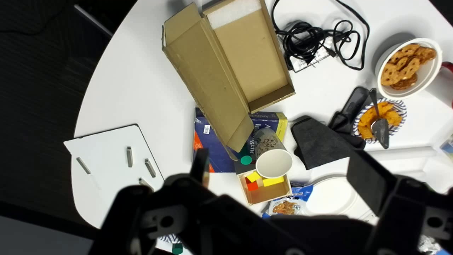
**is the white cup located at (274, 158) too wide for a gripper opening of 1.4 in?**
Yep

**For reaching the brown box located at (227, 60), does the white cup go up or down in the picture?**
up

